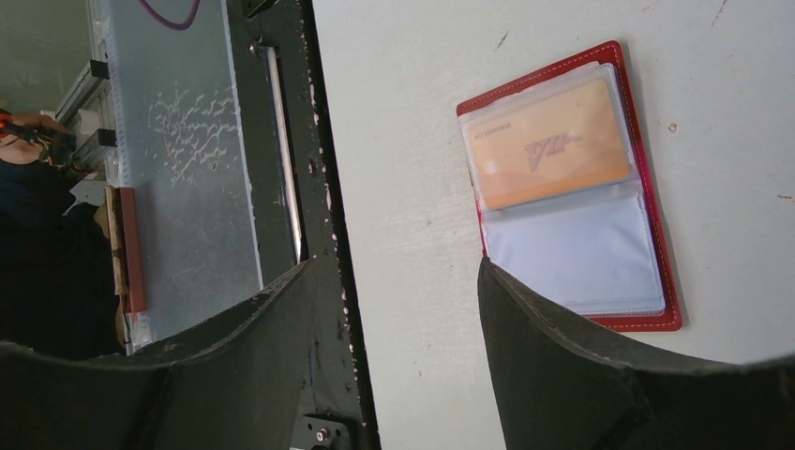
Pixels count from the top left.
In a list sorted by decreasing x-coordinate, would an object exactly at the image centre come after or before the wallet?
after
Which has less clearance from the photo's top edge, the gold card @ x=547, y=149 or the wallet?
the gold card
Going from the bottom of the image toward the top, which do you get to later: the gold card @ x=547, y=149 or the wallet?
the gold card
